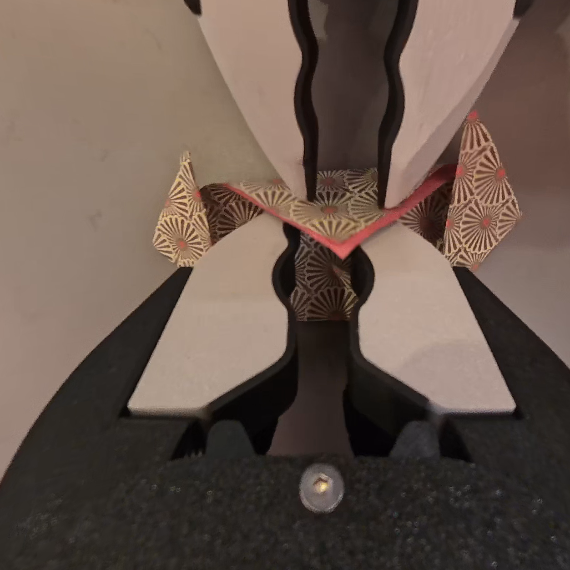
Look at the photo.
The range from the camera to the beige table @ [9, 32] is seventeen centimetres.
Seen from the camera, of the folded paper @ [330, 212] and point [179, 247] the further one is point [179, 247].
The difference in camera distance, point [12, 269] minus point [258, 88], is eight centimetres.
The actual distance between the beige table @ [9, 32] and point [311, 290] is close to eighteen centimetres.
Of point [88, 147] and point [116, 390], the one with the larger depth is point [88, 147].
